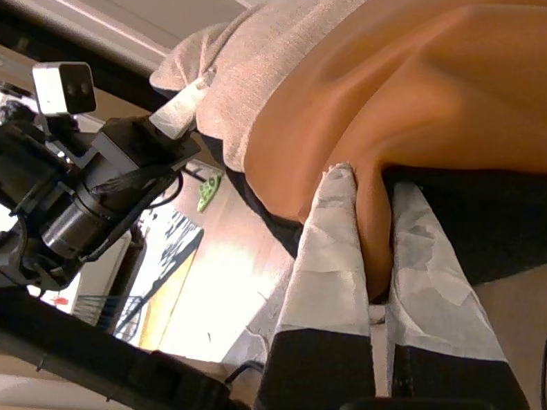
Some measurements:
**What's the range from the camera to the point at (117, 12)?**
about 62.5 centimeters

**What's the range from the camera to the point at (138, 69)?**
about 74.2 centimeters

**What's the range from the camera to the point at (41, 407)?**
about 150.9 centimeters

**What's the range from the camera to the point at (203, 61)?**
about 32.7 centimeters

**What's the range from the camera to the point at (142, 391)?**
about 60.2 centimeters

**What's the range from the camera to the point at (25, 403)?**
about 148.9 centimeters

